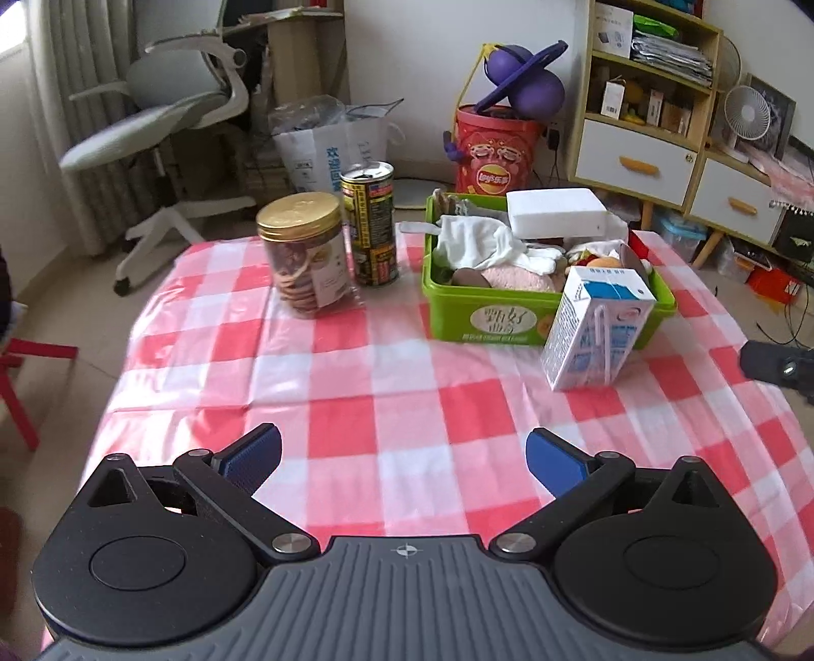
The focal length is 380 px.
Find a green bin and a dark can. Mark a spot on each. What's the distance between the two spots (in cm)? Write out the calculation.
Green bin: at (462, 313), depth ≈ 33.2 cm
Dark can: at (366, 184), depth ≈ 33.9 cm
Offset in the image plane ≈ 15.2 cm
Depth offset = 33.9 - 33.2 = 0.7 cm
Total distance = sqrt(offset in the image plane^2 + depth offset^2) = sqrt(15.2^2 + 0.7^2) = 15.2 cm
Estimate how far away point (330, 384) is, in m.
0.330
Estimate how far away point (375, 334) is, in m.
0.371
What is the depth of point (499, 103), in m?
1.000
